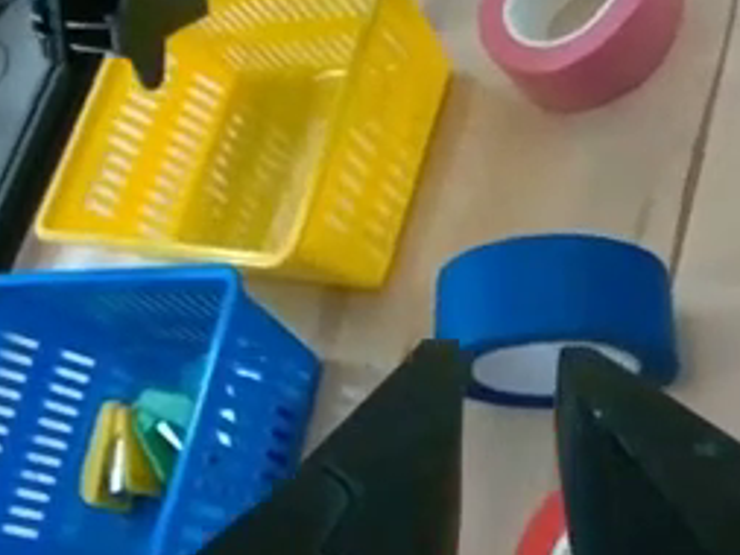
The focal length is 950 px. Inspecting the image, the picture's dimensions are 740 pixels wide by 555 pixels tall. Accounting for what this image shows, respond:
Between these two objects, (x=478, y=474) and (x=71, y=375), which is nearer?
(x=478, y=474)

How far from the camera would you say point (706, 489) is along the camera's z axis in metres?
0.070

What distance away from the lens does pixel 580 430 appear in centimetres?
8.9

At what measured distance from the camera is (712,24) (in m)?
0.280

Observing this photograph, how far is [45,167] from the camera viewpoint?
20.07 inches

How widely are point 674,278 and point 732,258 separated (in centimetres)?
1.7

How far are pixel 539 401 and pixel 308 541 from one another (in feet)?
0.673

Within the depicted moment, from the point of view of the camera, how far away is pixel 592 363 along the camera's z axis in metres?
0.099

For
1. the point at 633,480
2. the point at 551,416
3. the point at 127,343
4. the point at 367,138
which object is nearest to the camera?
the point at 633,480

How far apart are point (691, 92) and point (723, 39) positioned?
0.019 meters

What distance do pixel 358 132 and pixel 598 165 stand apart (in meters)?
0.075

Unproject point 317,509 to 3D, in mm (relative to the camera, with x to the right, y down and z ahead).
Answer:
(-4, 16, 69)

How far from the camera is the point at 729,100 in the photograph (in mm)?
266

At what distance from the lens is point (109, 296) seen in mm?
343

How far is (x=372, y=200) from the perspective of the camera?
31.0 cm

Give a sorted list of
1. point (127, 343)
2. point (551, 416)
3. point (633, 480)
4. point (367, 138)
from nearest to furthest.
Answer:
point (633, 480) < point (551, 416) < point (367, 138) < point (127, 343)

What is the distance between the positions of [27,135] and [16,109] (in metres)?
2.389

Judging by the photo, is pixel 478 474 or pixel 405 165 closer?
pixel 478 474

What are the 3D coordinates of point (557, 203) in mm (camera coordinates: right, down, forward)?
(59, -24, 293)

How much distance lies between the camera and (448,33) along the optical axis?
35.3 centimetres

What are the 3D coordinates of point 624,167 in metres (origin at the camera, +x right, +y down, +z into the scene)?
(0.077, -0.033, 0.282)

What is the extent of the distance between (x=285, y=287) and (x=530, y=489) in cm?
13.3

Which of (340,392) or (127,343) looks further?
(127,343)
